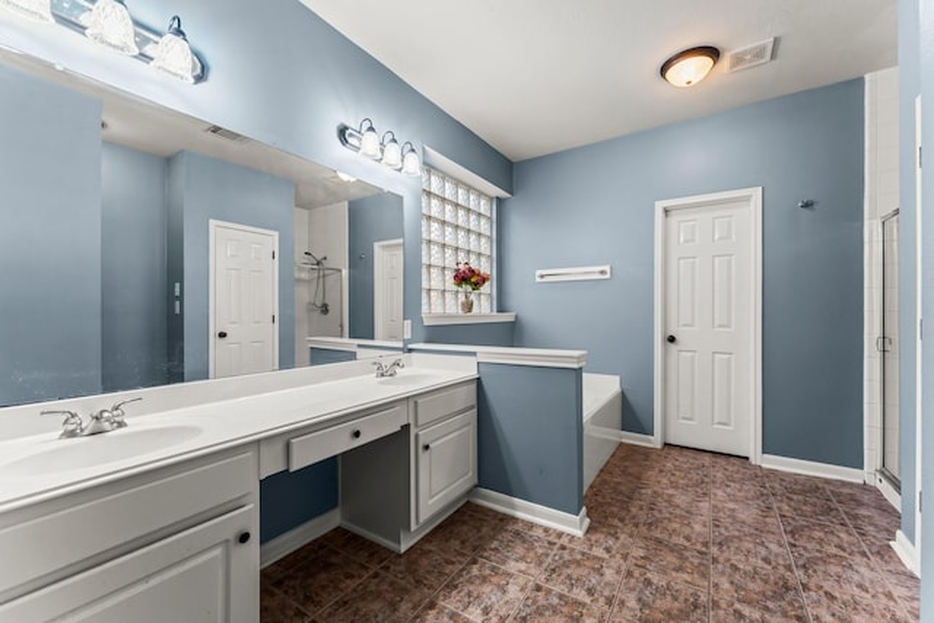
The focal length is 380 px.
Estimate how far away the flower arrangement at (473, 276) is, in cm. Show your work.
Edge pixels: (454, 270), (485, 286)
Actual size ~ 28.0 cm
Size in pixels = sqrt((485 - 454)**2 + (286 - 270)**2) = 35 px
Distance from the camera = focal length * actual size / size in pixels = 380 * 28.0 / 35 = 304.0 cm
